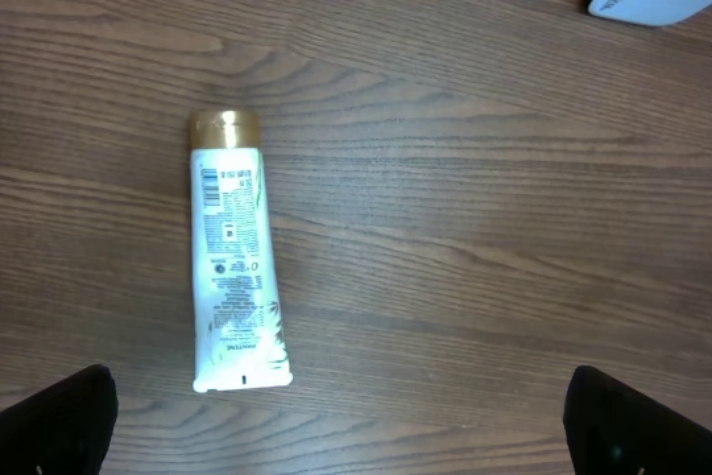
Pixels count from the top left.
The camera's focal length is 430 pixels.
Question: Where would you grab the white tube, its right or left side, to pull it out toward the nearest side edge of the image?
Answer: left

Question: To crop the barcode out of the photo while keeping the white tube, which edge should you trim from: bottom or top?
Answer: top

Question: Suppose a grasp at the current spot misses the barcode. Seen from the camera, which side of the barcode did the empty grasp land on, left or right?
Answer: right

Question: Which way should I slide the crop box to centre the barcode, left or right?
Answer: left

